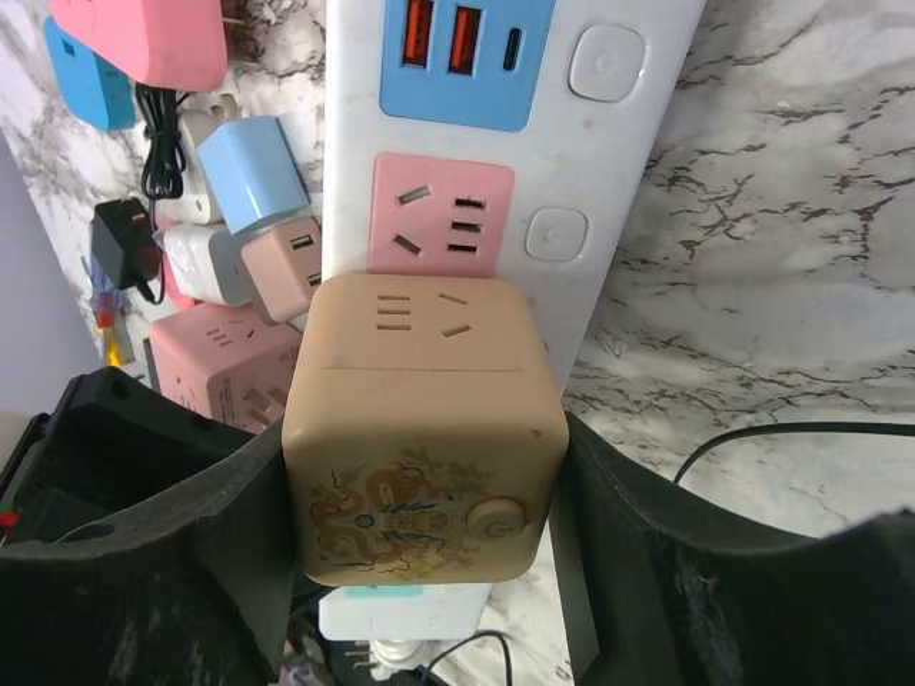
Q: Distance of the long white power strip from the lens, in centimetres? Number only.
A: 13.5
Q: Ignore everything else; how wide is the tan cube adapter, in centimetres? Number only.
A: 5.4
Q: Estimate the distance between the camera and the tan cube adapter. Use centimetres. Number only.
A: 10.4
